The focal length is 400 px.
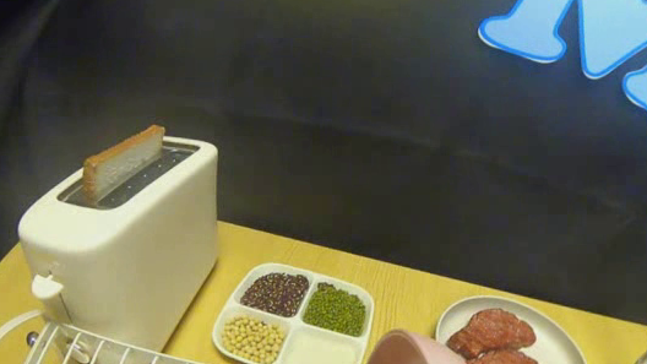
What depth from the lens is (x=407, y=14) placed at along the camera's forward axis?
1.548 ft

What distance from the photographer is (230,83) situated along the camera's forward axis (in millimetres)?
546

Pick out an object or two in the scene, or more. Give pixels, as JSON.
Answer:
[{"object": "toaster", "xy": [121, 251]}]

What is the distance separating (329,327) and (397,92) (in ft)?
1.092

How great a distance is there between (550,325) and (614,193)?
0.244 m

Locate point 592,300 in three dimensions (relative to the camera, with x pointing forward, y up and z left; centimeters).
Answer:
(52.2, -21.3, -43.9)

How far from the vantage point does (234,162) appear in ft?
1.911

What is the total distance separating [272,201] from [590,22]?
1.669 ft

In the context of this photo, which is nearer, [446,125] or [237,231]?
[446,125]

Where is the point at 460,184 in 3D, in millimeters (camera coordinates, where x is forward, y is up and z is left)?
(523, -2, -182)

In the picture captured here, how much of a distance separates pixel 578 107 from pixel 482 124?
0.432 feet

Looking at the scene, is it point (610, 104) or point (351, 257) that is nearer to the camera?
point (610, 104)

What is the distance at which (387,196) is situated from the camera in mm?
554

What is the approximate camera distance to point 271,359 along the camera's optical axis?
1.142ft

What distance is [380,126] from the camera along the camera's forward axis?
526mm

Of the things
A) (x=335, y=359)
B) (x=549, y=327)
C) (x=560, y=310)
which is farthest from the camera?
(x=560, y=310)

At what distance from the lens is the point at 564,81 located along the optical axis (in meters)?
0.444

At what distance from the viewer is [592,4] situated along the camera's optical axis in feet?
1.312
